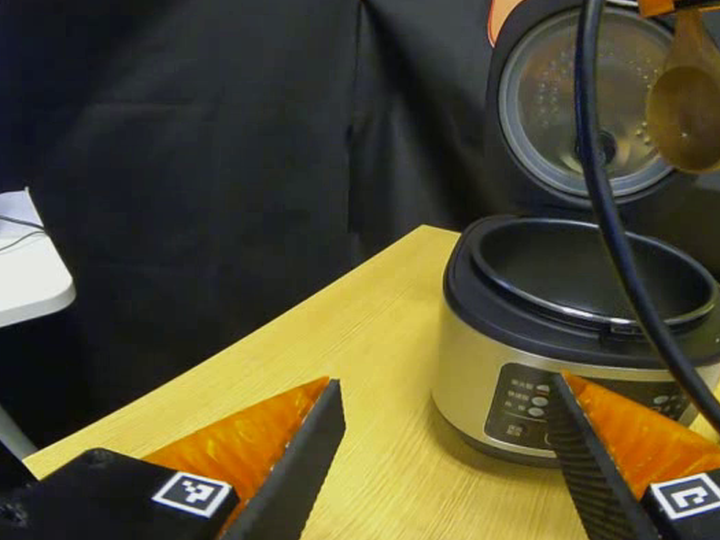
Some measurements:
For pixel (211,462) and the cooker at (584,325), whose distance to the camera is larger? cooker at (584,325)
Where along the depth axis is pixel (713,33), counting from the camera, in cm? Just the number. 40.5
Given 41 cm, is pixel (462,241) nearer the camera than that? Yep.
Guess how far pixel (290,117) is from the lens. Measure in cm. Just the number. 78.7
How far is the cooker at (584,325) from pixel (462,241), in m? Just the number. 0.122
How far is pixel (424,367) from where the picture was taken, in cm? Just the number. 38.9
